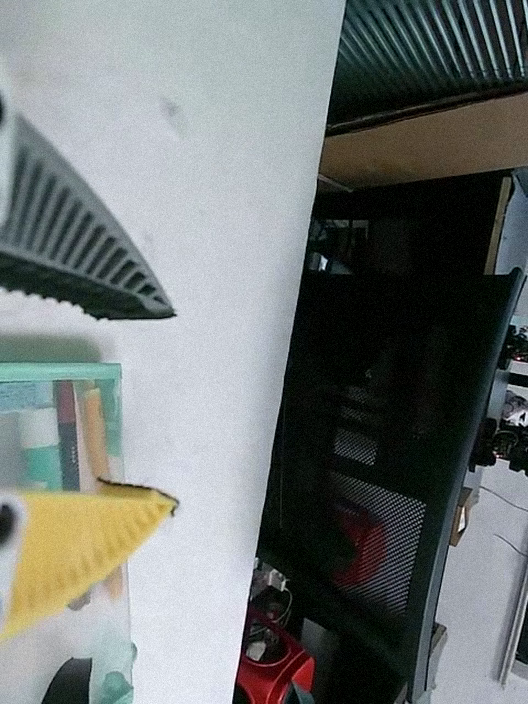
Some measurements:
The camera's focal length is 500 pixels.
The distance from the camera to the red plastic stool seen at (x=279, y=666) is 1571 millimetres.
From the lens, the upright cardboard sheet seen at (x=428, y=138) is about 1024 millimetres away.
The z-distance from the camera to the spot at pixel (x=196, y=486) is 438 millimetres.
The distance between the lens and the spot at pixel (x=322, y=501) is 642 millimetres.
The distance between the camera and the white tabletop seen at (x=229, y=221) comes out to 407 millimetres.
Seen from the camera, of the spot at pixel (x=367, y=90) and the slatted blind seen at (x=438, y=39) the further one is the spot at pixel (x=367, y=90).
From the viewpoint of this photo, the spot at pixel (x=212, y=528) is 472 millimetres away.
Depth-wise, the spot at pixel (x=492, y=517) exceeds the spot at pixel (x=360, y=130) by 906 millimetres.
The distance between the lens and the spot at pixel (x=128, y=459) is 364 millimetres.
